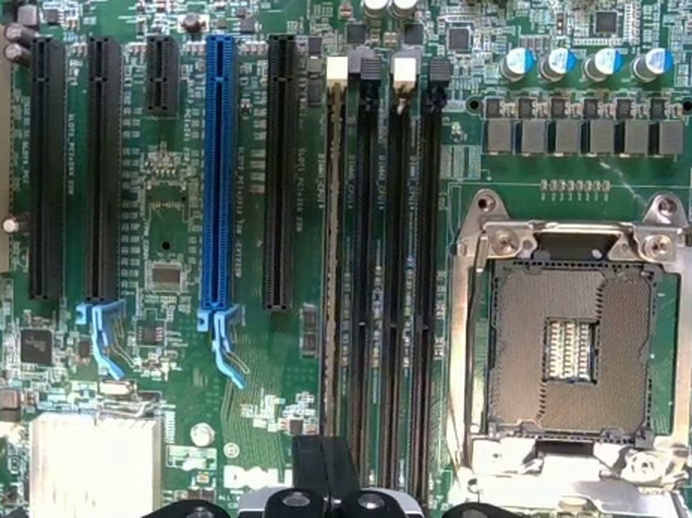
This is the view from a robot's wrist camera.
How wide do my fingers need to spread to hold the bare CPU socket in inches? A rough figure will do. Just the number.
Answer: 2
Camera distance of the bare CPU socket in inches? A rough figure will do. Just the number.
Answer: 8
